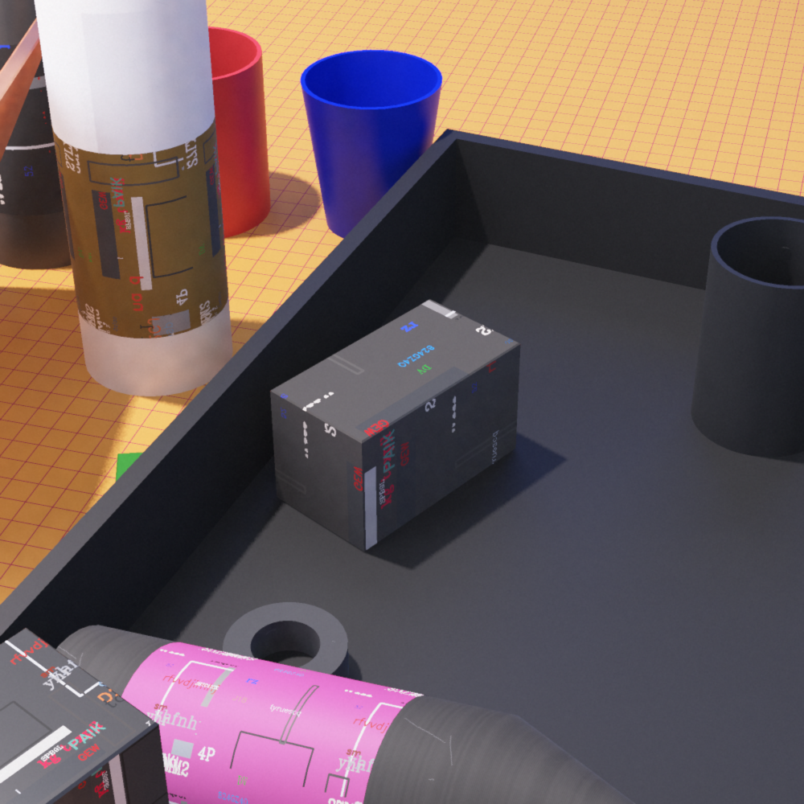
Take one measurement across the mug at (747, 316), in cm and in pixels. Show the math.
Physical size ≈ 12.8 cm
Edge pixels: (747, 219), (747, 454)
Size in pixels = 454 - 219 = 235 px
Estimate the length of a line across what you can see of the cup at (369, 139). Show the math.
Physical size ≈ 7.9 cm
Edge pixels: (314, 150), (434, 128)
Size in pixels = √((434 - 314)² + (150 - 128)²) = 122 px
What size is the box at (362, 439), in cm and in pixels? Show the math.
Physical size ≈ 14.7 cm
Edge pixels: (278, 497), (510, 339)
Size in pixels = √((510 - 278)² + (497 - 339)²) = 281 px
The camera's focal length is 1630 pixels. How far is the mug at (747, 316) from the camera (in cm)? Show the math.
Distance = focal length · physical size / size in pixels = 1630 · 12.8 / 235 = 88.8 cm
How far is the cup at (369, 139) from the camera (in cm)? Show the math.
Distance = focal length · physical size / size in pixels = 1630 · 7.9 / 122 = 105.5 cm
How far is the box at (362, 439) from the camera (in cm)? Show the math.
Distance = focal length · physical size / size in pixels = 1630 · 14.7 / 281 = 85.3 cm
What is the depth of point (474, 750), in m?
0.576
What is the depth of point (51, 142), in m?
1.014
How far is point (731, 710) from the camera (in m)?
0.739
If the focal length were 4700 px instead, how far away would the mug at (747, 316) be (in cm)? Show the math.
Distance = focal length · physical size / size in pixels = 4700 · 12.8 / 235 = 256.0 cm
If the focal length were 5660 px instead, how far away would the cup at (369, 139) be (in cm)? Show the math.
Distance = focal length · physical size / size in pixels = 5660 · 7.9 / 122 = 366.5 cm
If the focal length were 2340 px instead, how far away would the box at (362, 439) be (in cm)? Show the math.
Distance = focal length · physical size / size in pixels = 2340 · 14.7 / 281 = 122.4 cm
